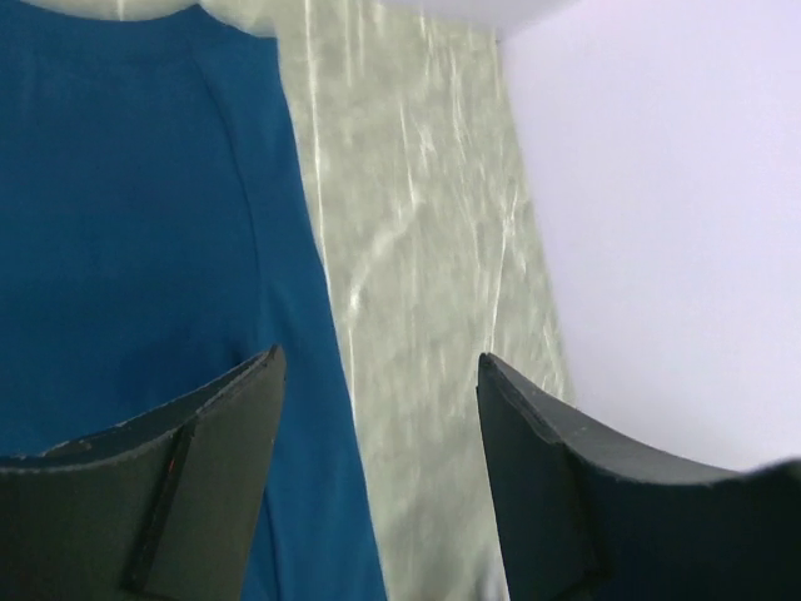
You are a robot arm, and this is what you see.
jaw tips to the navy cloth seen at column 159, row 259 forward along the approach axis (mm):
127
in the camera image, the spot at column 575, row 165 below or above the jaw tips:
above
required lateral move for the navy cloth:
left
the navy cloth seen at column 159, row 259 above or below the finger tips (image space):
above
